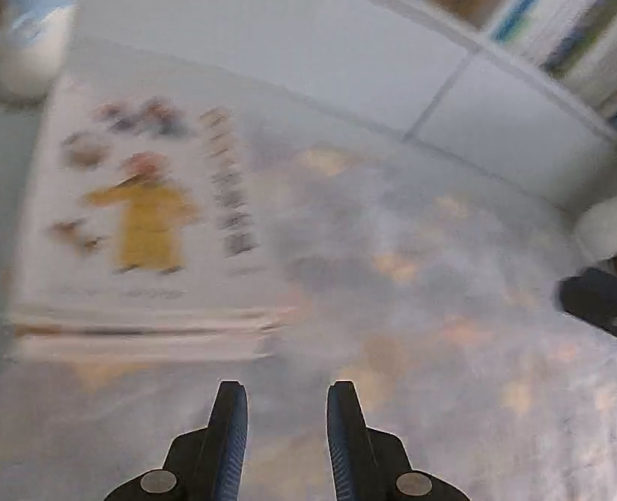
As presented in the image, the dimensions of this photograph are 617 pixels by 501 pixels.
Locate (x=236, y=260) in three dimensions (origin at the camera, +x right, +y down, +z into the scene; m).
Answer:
(-0.045, 0.006, 0.287)

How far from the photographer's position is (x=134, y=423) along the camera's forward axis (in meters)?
0.245

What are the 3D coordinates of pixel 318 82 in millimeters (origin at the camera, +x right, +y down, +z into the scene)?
(14, -208, 543)

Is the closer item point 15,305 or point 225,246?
point 15,305

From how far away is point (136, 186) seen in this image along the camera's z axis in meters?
0.287

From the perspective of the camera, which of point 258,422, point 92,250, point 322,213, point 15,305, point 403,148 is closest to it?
point 15,305

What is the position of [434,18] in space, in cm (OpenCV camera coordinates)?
(15.1, -27.4, 47.9)

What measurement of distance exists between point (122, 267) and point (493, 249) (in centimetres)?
45.3

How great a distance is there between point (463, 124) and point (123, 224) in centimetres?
50.4

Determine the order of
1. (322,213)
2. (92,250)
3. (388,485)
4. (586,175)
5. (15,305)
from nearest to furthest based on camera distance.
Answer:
(388,485) < (15,305) < (92,250) < (322,213) < (586,175)

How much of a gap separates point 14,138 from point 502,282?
1.757 feet

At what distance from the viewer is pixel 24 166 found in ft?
1.056

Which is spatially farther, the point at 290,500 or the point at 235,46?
the point at 235,46

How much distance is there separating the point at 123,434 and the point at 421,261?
33.0 cm

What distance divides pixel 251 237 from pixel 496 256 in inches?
14.18

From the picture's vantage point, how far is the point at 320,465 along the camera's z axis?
0.923ft

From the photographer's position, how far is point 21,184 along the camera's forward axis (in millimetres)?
310

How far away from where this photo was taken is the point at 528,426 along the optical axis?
0.385 m

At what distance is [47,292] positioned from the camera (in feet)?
0.699

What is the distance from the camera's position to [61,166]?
26.6 cm

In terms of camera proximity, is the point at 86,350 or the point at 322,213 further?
the point at 322,213

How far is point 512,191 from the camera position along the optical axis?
27.31 inches

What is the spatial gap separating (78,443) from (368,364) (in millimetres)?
219
